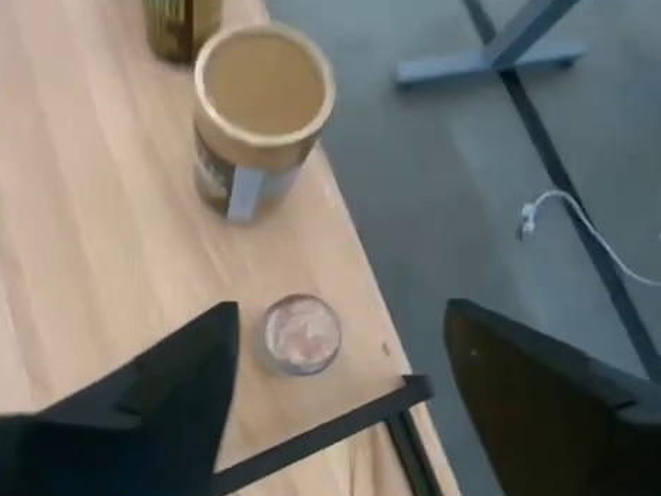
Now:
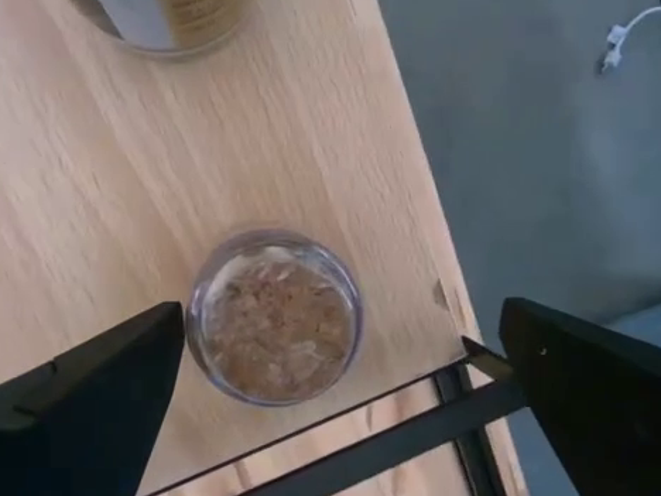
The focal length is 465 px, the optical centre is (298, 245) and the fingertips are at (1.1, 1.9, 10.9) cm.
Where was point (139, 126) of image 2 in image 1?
[225, 259]
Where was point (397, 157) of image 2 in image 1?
[359, 278]
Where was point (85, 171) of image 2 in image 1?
[197, 280]
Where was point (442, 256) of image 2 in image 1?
[386, 328]
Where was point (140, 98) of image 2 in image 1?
[227, 246]
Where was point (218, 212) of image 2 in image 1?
[263, 301]
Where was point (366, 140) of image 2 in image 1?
[342, 270]
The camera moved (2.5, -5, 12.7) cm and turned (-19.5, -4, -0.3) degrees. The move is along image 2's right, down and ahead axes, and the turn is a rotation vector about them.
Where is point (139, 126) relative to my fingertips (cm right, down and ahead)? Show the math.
Match in image 1: (225, 259)
Lens distortion: small
Without the rotation = (225, 259) rotated by (19.5, 4, 0.3) degrees = (256, 96)
Shift in x = 256 - 139 = 117 px
Pixels from centre = 256 - 298 = -42 px
Depth = (focal length · move right - pixels from centre · move ahead) / shift = (465 · 2.5 - (-42) · 12.7) / 117 = (1162.5 - (-533.4)) / 117 = 1695.9 / 117 = 14.5 cm
Right of the camera = (x - centre x) · depth / focal length = (139 - 298) · 14.5 / 465 = -5.0 cm
Down from the camera = (y - centre y) · depth / focal length = (126 - 245) · 14.5 / 465 = -3.7 cm
Offset = (right, down, depth) - fingertips = (-5.0, -3.7, 14.5) - (1.1, 1.9, 10.9) = (-6.1, -5.6, 3.6) cm
Between the fingers? no
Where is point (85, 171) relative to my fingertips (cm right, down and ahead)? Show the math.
Match in image 1: (197, 280)
Lens distortion: small
Without the rotation = (197, 280) rotated by (19.5, 4, 0.3) degrees = (228, 119)
Shift in x = 228 - 85 = 143 px
Pixels from centre = 228 - 298 = -70 px
Depth = (focal length · move right - pixels from centre · move ahead) / shift = (465 · 2.5 - (-70) · 12.7) / 143 = (1162.5 - (-889)) / 143 = 2051.5 / 143 = 14.3 cm
Right of the camera = (x - centre x) · depth / focal length = (85 - 298) · 14.3 / 465 = -6.6 cm
Down from the camera = (y - centre y) · depth / focal length = (171 - 245) · 14.3 / 465 = -2.3 cm
Offset = (right, down, depth) - fingertips = (-6.6, -2.3, 14.3) - (1.1, 1.9, 10.9) = (-7.7, -4.2, 3.4) cm
Between the fingers? no
